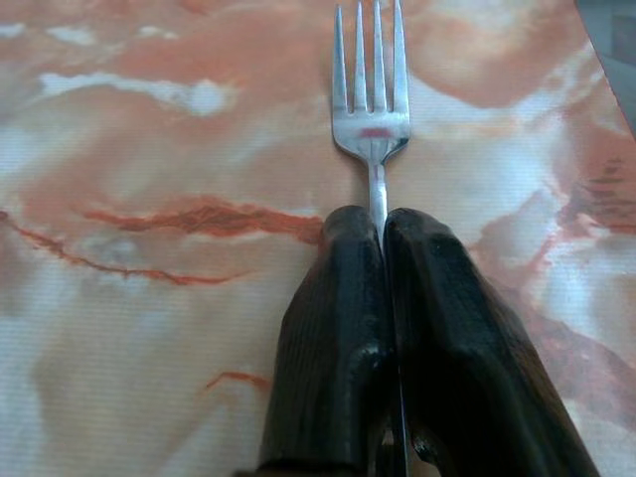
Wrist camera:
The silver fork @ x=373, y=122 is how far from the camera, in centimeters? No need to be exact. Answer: 13 centimeters
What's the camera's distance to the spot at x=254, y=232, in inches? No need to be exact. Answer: 4 inches
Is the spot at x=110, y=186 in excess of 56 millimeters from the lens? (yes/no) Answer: Yes
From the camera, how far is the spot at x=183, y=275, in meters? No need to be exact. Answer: 0.11 meters
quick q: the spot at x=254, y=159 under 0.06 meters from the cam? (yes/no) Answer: No
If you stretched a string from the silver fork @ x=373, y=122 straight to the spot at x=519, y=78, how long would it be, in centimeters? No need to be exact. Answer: 5 centimeters
